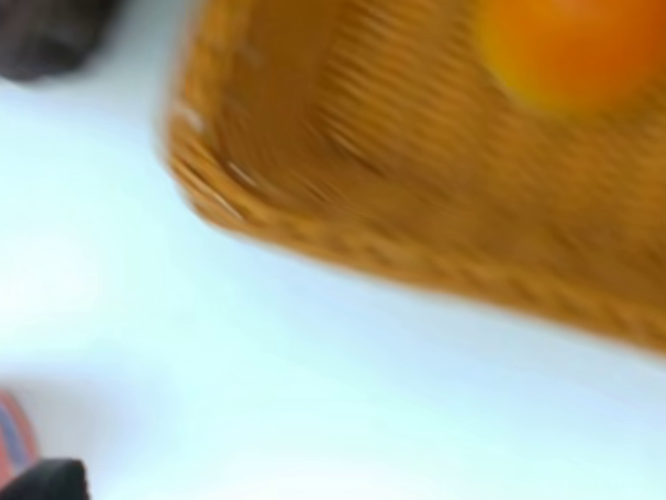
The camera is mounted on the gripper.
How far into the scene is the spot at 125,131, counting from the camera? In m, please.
About 0.328 meters
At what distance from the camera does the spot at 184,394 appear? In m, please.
About 0.314 meters
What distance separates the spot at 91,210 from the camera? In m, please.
About 0.325 meters
